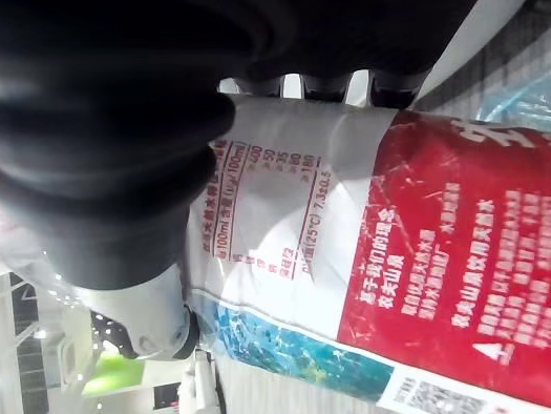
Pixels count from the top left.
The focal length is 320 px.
(1) How far are the point at (x=469, y=358) and the point at (x=433, y=408) from each other?
a: 3.9 centimetres
b: 2.1 centimetres
Solution: b
(2) From the camera, how far is the point at (x=308, y=235)?
a: 28.4 centimetres
b: 14.7 centimetres
c: 7.6 centimetres
Solution: c
(3) depth of the point at (x=327, y=213)
a: 7.5 centimetres
b: 15.7 centimetres
Solution: a
(4) How far does the camera sit from the point at (x=281, y=177)?
a: 8.0 centimetres
b: 13.3 centimetres
c: 4.8 centimetres
Solution: a
(5) Depth estimate for the point at (x=469, y=358), please.
a: 6.7 centimetres
b: 2.0 centimetres
c: 3.7 centimetres
d: 1.1 centimetres
Solution: a
(6) how far is the point at (x=281, y=177) from the point at (x=235, y=164) in real life
Solution: 1.2 centimetres.
